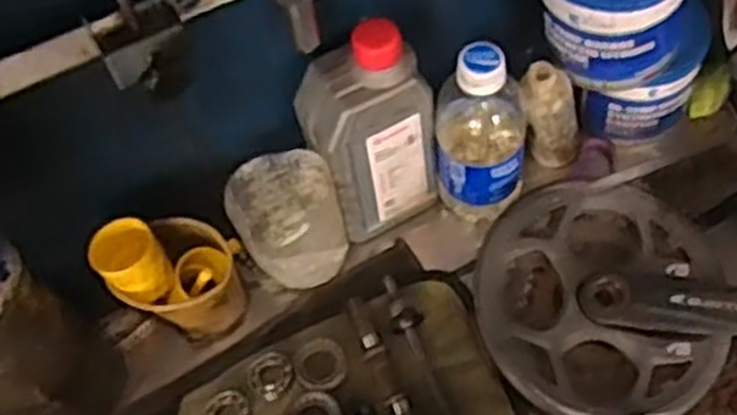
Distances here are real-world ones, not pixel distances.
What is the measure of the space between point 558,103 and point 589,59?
0.039 metres

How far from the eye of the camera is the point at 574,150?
700 millimetres

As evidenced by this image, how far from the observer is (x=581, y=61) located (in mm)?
615

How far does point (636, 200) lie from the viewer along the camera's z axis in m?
0.637

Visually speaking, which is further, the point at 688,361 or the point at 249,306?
the point at 249,306

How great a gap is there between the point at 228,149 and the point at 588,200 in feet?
0.844

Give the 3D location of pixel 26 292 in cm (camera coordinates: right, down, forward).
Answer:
(-18.8, 4.7, 53.0)

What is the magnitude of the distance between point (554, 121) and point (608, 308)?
0.457ft

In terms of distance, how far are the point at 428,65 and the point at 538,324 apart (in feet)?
0.656

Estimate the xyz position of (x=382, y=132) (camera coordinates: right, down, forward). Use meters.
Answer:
(0.010, -0.050, 0.608)

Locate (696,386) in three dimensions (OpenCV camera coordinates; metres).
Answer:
(0.218, 0.120, 0.586)

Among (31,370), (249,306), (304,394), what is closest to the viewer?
(31,370)

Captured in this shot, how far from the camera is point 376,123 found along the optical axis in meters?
0.589

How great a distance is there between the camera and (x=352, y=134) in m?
0.586

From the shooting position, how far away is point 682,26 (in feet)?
2.079

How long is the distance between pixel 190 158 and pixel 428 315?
0.198 meters

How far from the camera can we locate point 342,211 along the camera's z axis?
641 millimetres

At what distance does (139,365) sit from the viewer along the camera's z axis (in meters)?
0.663

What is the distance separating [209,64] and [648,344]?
34.4 cm

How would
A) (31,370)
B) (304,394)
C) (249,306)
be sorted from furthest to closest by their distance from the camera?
(249,306) → (304,394) → (31,370)

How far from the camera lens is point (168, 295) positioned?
62.7cm

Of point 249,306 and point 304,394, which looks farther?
point 249,306

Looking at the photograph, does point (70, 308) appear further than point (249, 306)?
No
